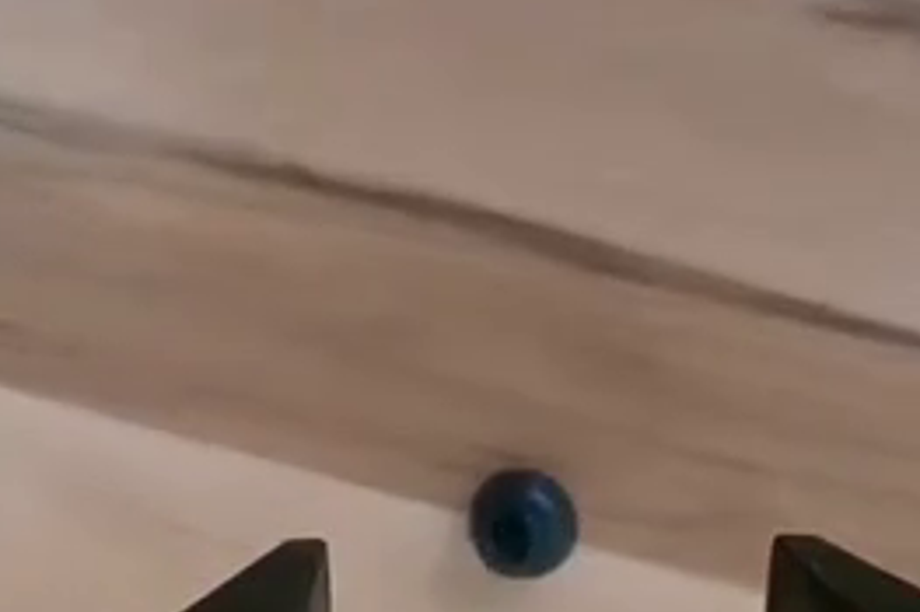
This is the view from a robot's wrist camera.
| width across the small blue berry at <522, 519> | 1.6 centimeters |
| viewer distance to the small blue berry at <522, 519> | 15.6 centimeters |
